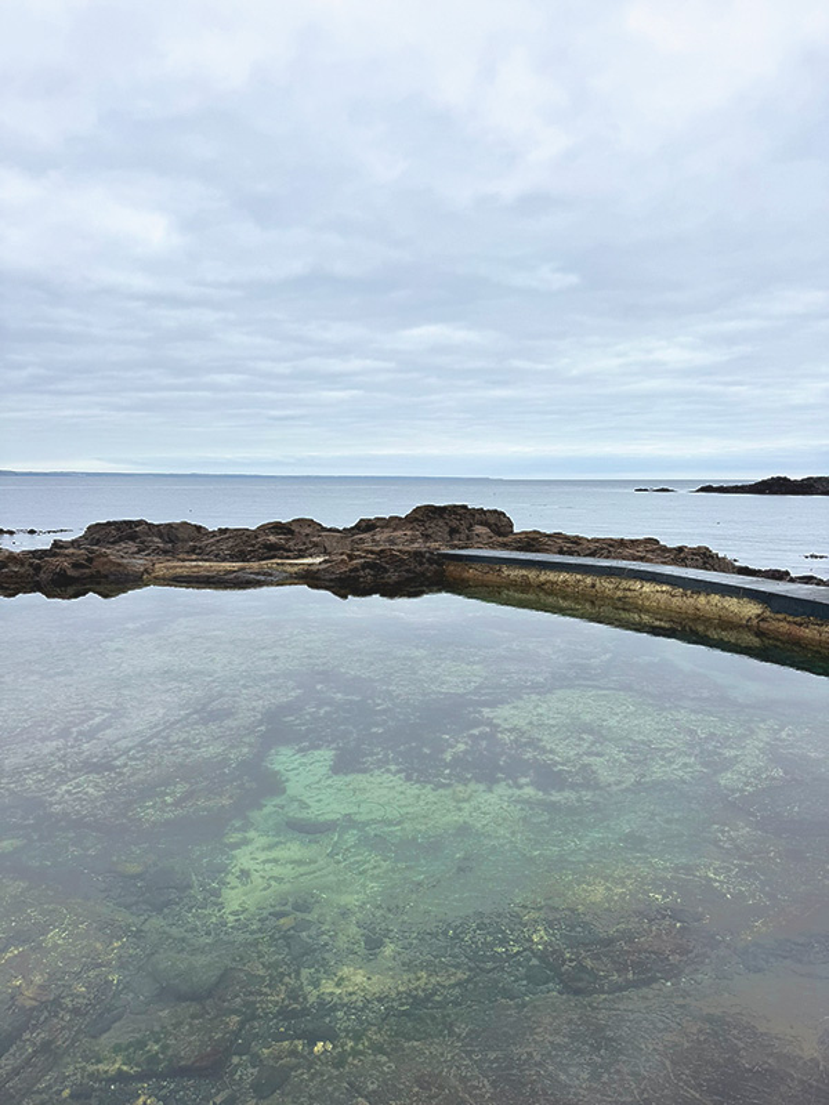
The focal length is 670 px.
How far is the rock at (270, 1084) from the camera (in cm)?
197.8
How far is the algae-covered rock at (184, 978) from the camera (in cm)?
244.1
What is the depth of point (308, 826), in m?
3.602
